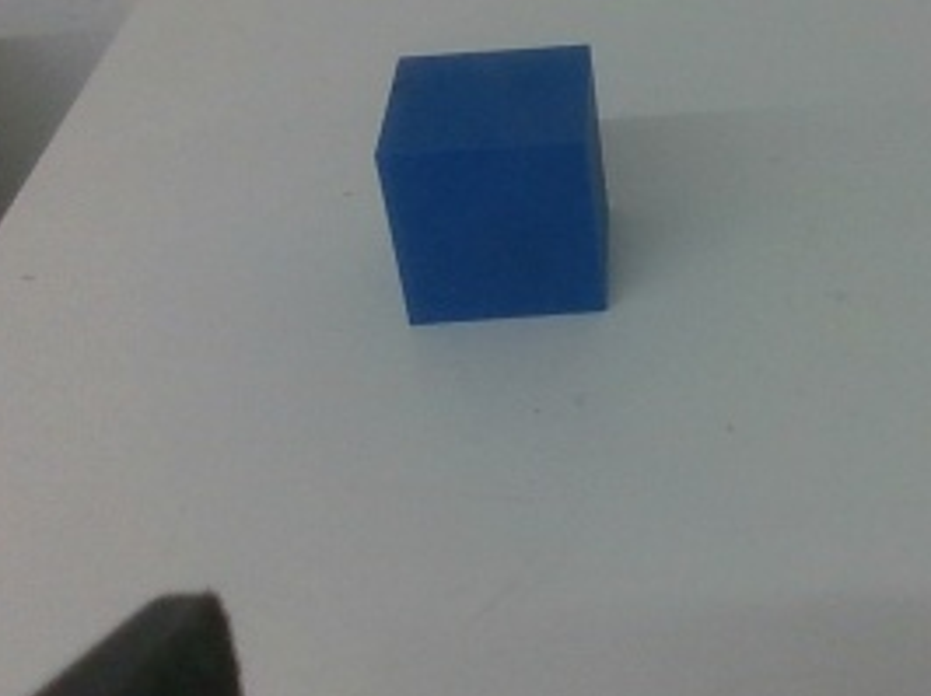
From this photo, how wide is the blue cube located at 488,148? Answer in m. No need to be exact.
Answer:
0.05 m
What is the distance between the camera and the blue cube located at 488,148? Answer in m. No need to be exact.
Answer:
0.37 m
